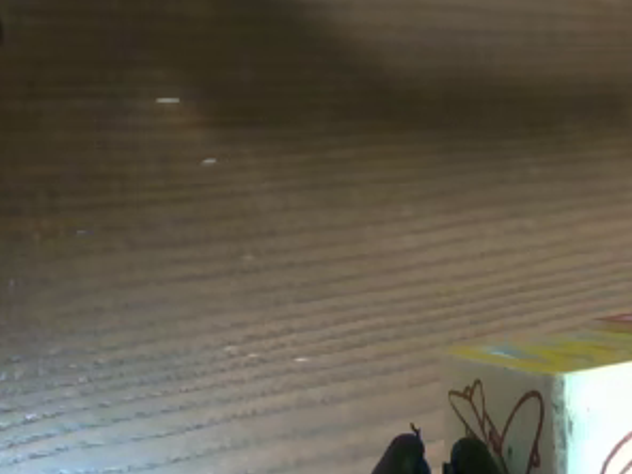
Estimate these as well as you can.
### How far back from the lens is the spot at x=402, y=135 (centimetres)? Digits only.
20.5

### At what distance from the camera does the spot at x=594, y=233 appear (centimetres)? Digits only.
23.6

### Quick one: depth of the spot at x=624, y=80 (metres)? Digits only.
0.242

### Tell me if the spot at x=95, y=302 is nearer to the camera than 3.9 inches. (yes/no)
no

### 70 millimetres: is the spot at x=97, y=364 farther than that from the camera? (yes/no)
yes

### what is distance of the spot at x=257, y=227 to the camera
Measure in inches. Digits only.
7.4

